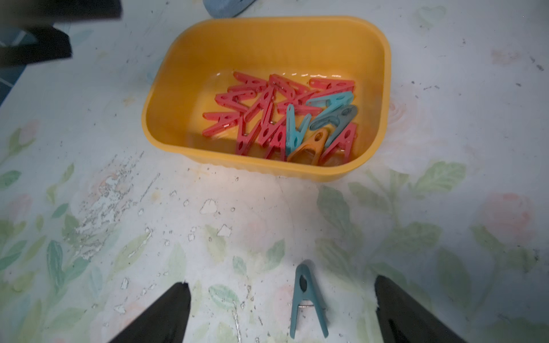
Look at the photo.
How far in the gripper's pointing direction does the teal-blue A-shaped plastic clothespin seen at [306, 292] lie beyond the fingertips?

About 5.5 cm.

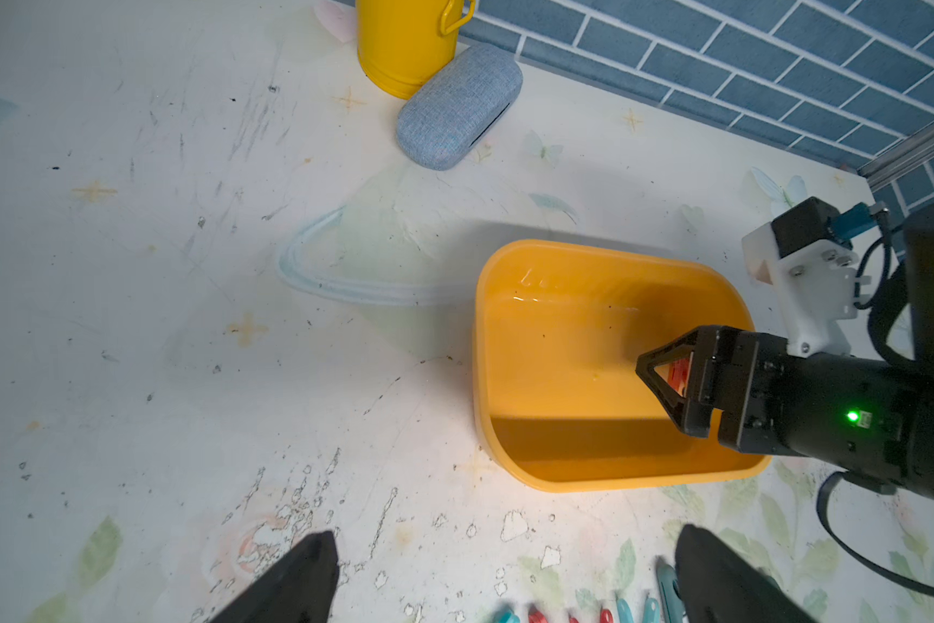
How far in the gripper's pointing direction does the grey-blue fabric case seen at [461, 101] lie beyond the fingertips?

About 31.5 cm.

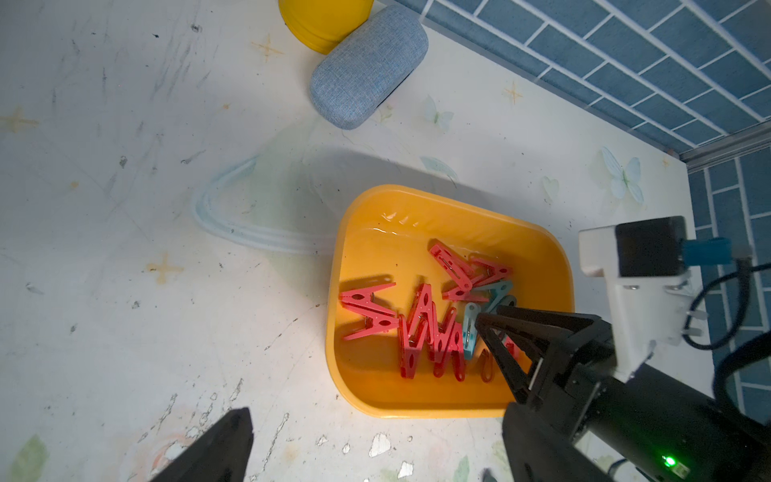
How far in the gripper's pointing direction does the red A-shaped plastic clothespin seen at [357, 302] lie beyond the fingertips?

About 14.2 cm.

